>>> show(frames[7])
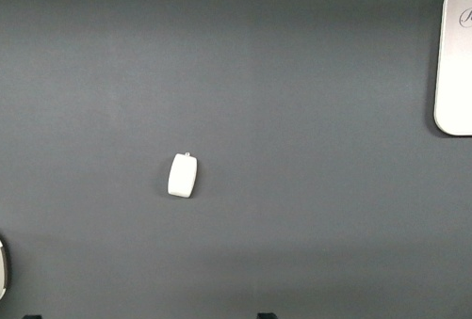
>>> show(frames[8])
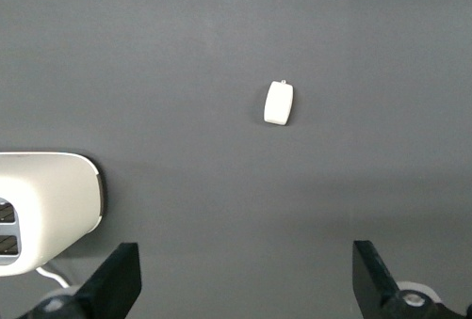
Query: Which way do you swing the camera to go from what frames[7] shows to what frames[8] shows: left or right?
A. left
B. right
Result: A
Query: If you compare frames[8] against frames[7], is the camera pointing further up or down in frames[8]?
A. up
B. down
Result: B
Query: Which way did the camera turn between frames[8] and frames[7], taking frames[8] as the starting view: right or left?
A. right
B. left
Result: A
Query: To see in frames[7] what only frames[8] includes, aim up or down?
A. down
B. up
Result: A
